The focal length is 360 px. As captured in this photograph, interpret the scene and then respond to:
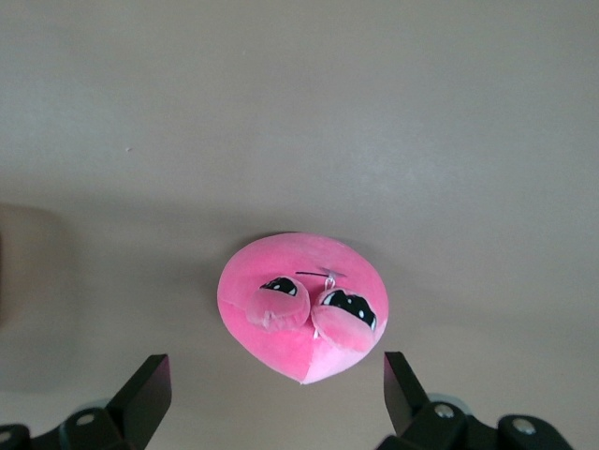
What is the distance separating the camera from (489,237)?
1.474 feet

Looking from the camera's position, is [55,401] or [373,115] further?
[55,401]

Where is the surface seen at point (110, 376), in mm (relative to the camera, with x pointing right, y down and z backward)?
(-260, 204, -489)

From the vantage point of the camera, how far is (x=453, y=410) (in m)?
0.102

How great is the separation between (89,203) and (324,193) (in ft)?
0.989

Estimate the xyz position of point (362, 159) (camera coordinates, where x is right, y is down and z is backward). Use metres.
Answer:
(0.075, -0.081, -0.444)

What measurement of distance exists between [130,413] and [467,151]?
439 millimetres

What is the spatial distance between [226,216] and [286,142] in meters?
0.120

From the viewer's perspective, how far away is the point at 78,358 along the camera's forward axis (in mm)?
487

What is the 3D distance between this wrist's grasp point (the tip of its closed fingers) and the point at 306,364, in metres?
0.177

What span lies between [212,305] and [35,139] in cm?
30.8

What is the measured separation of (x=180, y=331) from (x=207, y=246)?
4.78 inches

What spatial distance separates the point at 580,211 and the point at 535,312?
0.449 feet

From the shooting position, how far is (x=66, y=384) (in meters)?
0.492

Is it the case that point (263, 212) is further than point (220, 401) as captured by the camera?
No

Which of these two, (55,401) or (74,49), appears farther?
(55,401)

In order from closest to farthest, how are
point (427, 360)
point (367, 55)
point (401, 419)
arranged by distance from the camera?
point (401, 419), point (367, 55), point (427, 360)

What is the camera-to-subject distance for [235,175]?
0.451m

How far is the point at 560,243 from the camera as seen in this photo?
44.7cm

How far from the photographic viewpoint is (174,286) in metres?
0.471

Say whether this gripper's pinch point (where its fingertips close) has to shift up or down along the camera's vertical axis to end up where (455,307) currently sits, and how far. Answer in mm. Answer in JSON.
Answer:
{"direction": "down", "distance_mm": 43}

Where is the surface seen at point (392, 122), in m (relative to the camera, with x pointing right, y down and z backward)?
(0.110, -0.126, -0.437)

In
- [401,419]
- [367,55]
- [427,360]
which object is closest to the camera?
[401,419]

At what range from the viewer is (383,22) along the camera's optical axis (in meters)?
0.424

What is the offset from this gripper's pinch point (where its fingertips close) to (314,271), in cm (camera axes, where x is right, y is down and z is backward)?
(2.2, -1.8, -17.8)

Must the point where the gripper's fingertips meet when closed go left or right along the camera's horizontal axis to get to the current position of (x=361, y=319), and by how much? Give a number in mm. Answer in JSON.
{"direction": "right", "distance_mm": 60}

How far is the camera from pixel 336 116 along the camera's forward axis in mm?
439
